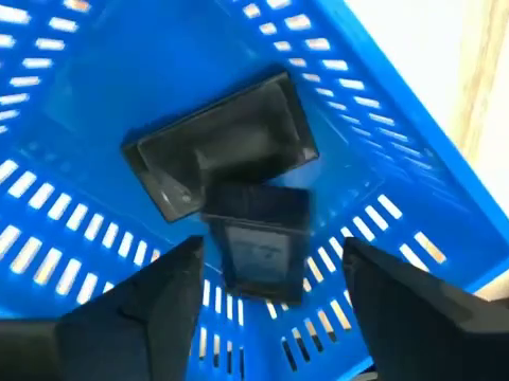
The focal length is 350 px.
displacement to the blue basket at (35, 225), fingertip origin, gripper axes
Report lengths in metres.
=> 0.078 m left, 0.006 m up and 0.006 m forward to get there.
